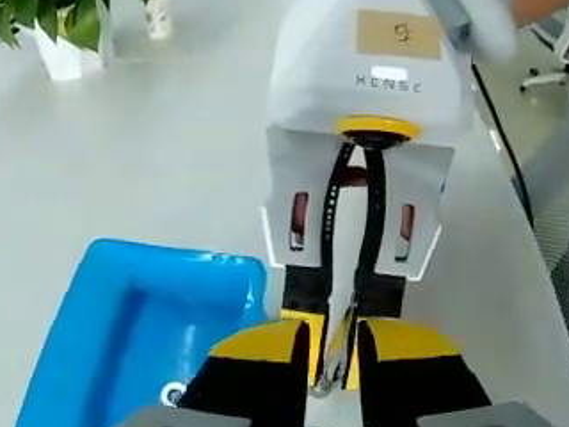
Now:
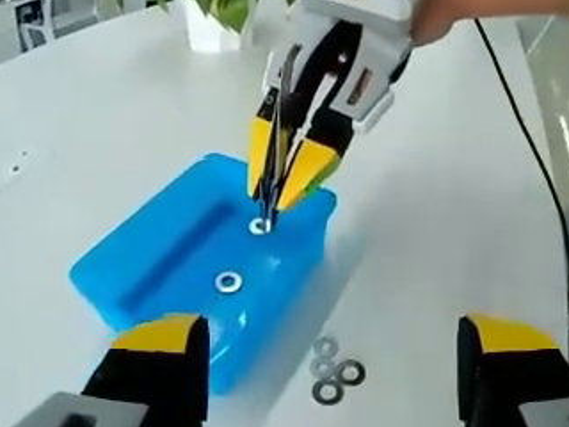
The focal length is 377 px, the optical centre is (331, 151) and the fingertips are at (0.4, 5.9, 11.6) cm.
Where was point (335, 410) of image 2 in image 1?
out of view
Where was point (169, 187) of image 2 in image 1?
[69, 295]
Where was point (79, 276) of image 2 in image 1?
out of view
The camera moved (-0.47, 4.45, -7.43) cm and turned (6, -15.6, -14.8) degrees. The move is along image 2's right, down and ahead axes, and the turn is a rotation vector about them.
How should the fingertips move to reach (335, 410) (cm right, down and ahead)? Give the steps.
In image 1: out of view, so can't triangulate
Depth ≈ 18.5 cm
Right of the camera ≈ 0.2 cm
Down from the camera ≈ 15.4 cm
From the fingertips = (right, down, depth) - fingertips = (0.2, 15.4, 18.5) - (0.4, 5.9, 11.6) = (-0.2, 9.5, 6.9) cm
Between the fingers? no
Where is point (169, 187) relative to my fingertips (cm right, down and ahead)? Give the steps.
In image 1: (69, 295)
Lens distortion: too large to triangulate
Depth ≈ 27.0 cm
Right of the camera ≈ -12.4 cm
Down from the camera ≈ 2.8 cm
From the fingertips = (right, down, depth) - fingertips = (-12.4, 2.8, 27.0) - (0.4, 5.9, 11.6) = (-12.8, -3.1, 15.4) cm
Between the fingers? no
